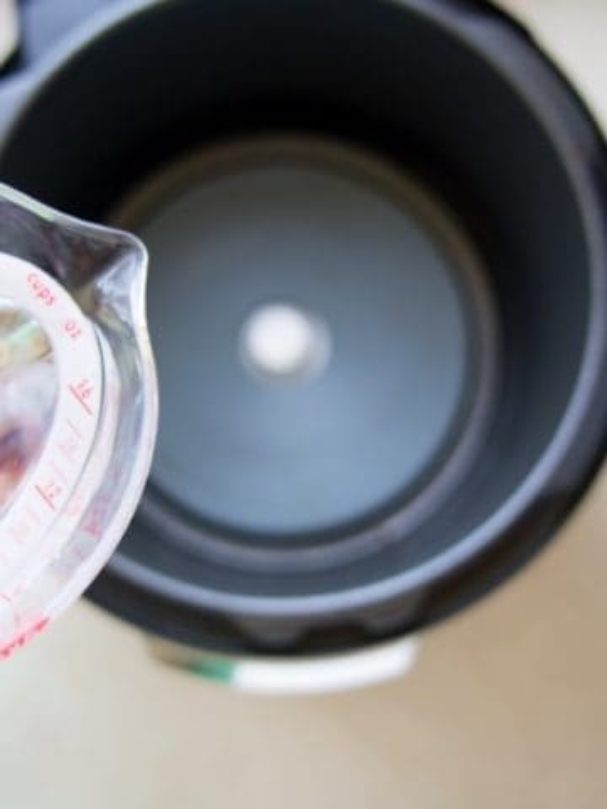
Not the length, the width: how wide is the circular heating element, in inches? Format: JSON
Answer:
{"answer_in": 7.0}
